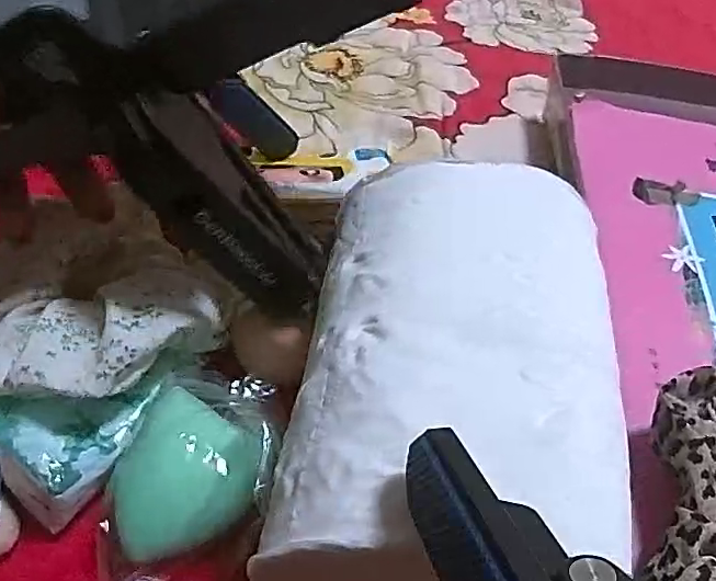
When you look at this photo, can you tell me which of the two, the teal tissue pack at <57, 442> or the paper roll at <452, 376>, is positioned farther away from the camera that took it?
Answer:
The teal tissue pack
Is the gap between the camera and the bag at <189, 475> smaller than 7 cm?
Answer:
No
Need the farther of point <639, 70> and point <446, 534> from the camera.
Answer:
Point <639, 70>
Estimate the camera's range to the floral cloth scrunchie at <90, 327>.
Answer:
19.5 cm
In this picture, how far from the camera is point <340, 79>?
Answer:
37.6 cm
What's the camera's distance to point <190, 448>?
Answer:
17.7 cm
